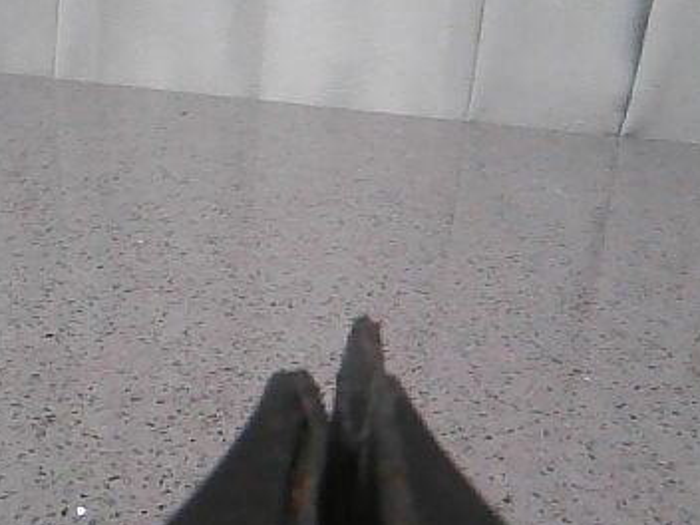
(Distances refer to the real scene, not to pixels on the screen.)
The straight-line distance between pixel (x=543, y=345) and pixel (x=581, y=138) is 381 mm.
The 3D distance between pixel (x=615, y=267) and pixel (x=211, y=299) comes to 204 mm.
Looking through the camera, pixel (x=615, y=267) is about 481 mm away.
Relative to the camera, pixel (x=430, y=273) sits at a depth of 453 mm.
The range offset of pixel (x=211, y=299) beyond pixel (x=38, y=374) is 69 mm.
